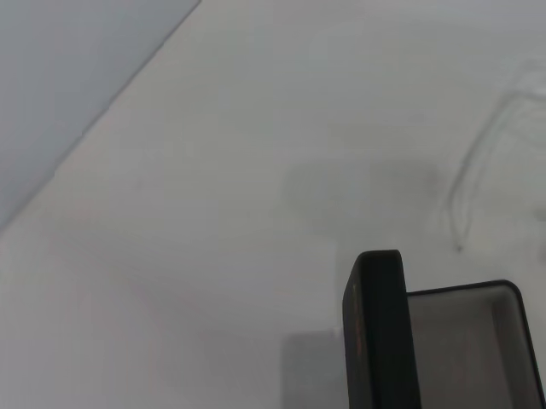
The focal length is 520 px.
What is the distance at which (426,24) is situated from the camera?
1.402 feet

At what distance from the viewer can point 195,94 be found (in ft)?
1.40

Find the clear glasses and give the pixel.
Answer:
(469, 182)

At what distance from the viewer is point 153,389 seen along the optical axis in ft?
1.02

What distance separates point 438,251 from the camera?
32.8 centimetres

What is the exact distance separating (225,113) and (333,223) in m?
0.13

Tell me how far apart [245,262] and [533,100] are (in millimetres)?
236

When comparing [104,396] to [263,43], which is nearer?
[104,396]

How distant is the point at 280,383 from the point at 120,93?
27.6 cm

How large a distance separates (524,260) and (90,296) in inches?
10.84

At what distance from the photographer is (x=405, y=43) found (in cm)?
42.0

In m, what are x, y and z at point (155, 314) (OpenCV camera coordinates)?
(-0.072, 0.070, 0.335)

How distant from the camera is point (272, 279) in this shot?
33.5cm

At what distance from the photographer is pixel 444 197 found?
0.35m

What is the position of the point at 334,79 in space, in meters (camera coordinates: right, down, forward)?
(0.053, -0.101, 0.413)

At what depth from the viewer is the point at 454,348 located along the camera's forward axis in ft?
0.96

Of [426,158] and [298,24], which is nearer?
[426,158]
